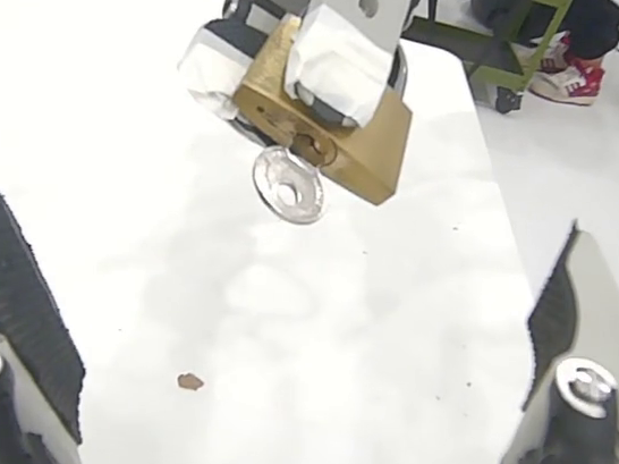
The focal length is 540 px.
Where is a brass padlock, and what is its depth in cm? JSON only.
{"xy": [348, 138], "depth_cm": 12.6}
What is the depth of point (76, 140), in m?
0.442
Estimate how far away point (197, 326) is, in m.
0.336
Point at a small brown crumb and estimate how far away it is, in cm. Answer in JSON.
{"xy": [193, 385], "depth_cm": 30.6}
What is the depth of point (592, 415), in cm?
7.8
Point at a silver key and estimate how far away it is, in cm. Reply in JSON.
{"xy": [288, 186], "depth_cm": 11.9}
